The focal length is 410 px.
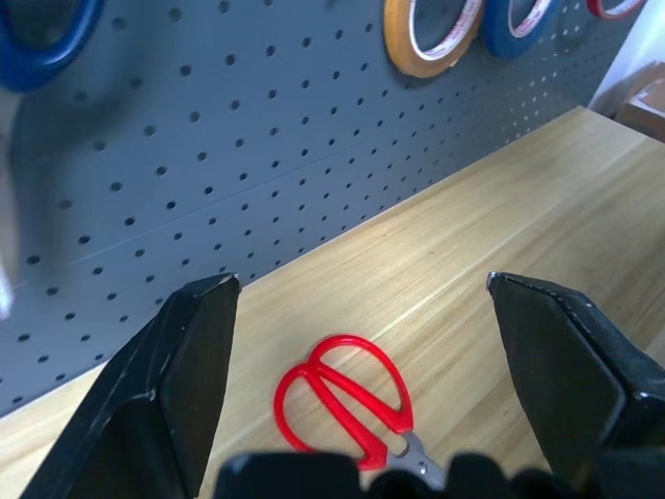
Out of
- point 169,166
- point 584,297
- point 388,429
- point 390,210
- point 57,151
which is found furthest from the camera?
point 390,210

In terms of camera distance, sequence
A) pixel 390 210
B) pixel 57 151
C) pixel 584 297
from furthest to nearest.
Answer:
pixel 390 210 > pixel 57 151 > pixel 584 297

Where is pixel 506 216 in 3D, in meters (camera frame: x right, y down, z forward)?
(0.175, -0.037, 0.407)

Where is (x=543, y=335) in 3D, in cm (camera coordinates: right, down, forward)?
(4.3, 1.6, 8.2)

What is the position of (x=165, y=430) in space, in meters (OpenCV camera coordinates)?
(-0.026, 0.028, 0.063)

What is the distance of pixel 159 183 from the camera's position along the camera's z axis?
0.227 m

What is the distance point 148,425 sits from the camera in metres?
0.062

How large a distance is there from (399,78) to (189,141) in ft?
0.540

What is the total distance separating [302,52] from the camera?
0.769 feet

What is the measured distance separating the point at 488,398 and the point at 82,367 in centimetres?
27.9

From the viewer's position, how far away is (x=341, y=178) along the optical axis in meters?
0.330

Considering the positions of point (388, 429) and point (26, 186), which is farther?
point (388, 429)

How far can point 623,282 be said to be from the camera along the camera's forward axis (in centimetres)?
36.1

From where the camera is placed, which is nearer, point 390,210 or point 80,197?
point 80,197

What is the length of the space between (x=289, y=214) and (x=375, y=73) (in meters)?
0.119

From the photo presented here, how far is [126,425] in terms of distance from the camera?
6.0cm

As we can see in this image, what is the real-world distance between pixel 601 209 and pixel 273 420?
390 millimetres

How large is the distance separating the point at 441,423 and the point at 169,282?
0.206 m

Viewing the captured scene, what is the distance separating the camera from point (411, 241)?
37.7 centimetres

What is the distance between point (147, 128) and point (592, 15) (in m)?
0.492

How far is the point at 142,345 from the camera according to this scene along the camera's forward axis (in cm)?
6.9

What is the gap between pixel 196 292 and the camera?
3.27 inches

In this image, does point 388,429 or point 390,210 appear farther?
point 390,210
